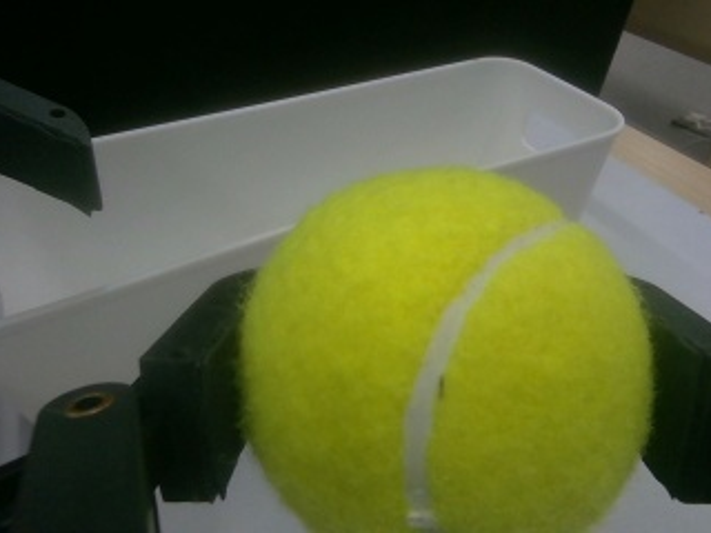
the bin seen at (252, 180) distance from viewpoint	24.7cm
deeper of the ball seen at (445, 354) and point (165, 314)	point (165, 314)
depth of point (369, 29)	119.4cm
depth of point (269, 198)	25.8cm
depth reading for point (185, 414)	6.5cm
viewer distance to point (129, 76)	109.2cm
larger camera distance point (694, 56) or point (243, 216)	point (694, 56)
